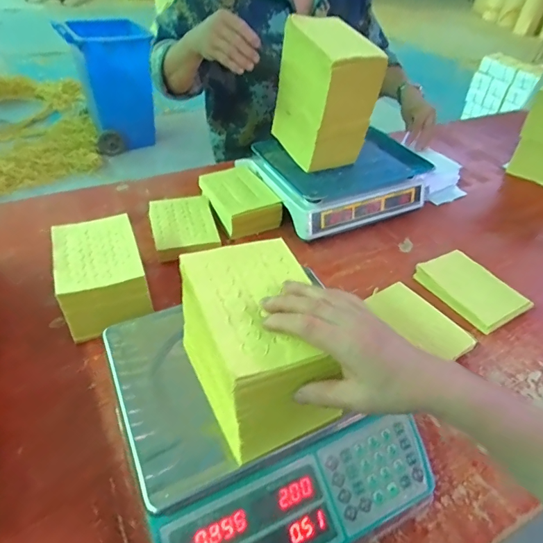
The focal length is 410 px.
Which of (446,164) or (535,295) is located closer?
(535,295)

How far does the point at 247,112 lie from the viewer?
1.027m

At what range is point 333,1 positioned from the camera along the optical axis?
88.4 cm

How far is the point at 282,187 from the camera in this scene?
79.2 cm

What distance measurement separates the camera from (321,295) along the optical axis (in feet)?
1.268

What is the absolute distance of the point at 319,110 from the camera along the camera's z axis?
2.349ft

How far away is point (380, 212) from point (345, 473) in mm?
539

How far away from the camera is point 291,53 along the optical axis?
0.728m

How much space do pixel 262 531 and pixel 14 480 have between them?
0.295 m

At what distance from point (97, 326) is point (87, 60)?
2.196 meters

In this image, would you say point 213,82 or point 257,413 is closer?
point 257,413

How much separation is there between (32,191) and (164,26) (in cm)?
182.9

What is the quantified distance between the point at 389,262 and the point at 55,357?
23.00 inches

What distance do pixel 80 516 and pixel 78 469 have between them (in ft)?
0.171

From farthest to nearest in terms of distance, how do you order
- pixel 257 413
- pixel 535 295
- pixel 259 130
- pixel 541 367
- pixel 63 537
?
pixel 259 130 → pixel 535 295 → pixel 541 367 → pixel 63 537 → pixel 257 413

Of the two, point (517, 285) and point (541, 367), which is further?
point (517, 285)

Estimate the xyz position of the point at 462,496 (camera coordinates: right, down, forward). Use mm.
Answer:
(225, 265, 478)

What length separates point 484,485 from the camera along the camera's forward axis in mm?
485

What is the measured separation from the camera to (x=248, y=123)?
3.409ft

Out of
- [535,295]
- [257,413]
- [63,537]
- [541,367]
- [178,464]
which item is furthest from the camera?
[535,295]

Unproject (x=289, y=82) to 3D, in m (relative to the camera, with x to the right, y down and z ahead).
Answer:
(0.035, -0.355, 0.764)

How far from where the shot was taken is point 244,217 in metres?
0.767

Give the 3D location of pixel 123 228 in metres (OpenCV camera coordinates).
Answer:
(-0.231, -0.068, 0.637)
